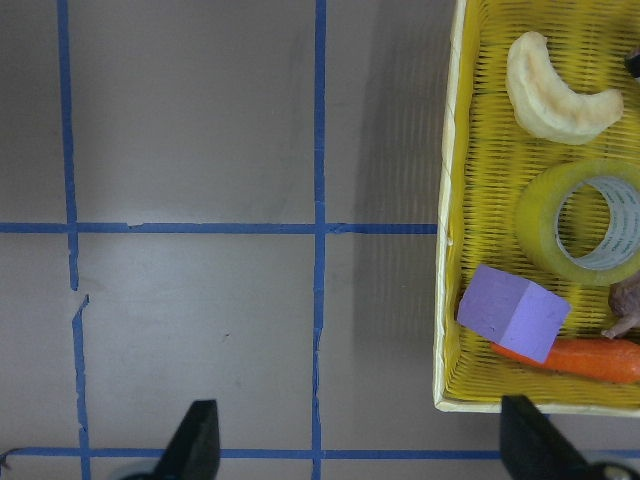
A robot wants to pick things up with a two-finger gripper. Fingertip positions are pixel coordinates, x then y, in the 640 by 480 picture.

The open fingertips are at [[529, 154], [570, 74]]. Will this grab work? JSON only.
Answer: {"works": true}

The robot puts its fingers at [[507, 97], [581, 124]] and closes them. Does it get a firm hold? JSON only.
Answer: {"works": false, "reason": "too_narrow"}

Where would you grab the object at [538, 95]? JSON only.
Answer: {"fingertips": [[522, 146], [568, 75]]}

